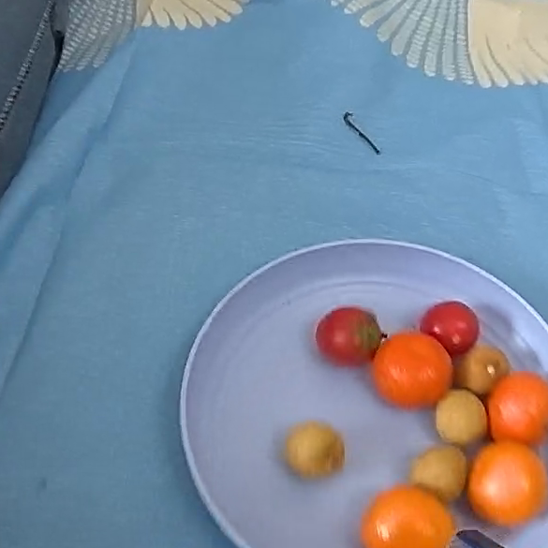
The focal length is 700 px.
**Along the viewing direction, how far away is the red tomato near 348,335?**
13.0 inches

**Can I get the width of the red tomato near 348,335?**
1.3 inches

